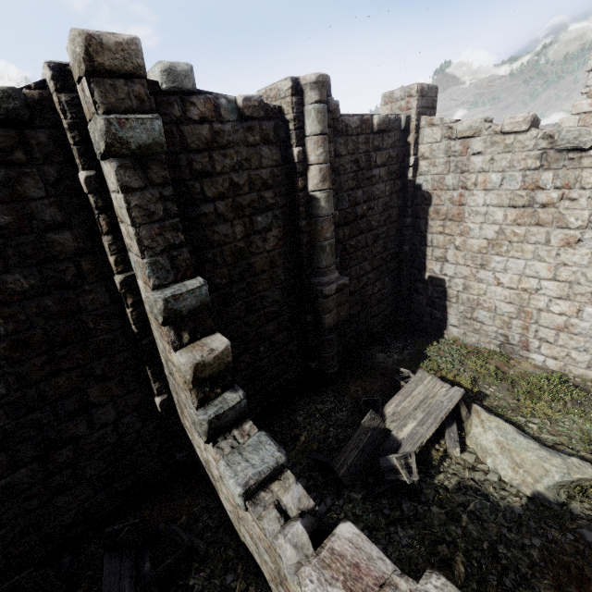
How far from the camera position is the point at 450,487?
602 cm

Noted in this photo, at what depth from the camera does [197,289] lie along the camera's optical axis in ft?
15.5

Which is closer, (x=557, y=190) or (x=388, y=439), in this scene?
(x=388, y=439)

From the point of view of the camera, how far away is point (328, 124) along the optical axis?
727cm

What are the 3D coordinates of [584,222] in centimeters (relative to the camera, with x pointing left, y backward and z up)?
(-713, -732, 182)

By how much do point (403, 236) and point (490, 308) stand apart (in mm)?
3735

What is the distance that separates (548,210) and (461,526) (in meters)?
7.75

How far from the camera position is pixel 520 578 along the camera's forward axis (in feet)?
15.0

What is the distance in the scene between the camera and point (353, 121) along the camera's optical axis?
8.13 metres

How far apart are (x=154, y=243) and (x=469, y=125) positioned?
29.9ft

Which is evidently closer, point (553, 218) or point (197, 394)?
point (197, 394)

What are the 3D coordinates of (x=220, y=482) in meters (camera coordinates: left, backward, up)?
(1.31, -5.15, -3.24)

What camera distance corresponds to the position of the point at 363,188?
29.7ft

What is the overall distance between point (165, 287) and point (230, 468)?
290 cm

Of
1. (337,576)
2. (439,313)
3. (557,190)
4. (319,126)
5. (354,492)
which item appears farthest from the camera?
(439,313)

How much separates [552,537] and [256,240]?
308 inches

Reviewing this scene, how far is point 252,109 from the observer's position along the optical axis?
20.2 ft

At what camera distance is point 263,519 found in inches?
155

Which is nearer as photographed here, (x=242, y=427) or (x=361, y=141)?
(x=242, y=427)

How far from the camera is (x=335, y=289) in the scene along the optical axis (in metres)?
8.11

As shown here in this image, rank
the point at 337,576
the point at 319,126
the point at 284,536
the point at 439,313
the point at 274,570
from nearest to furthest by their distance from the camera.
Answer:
the point at 337,576
the point at 284,536
the point at 274,570
the point at 319,126
the point at 439,313

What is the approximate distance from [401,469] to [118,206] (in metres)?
6.85

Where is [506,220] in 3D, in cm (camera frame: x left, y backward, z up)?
(-607, -853, 217)
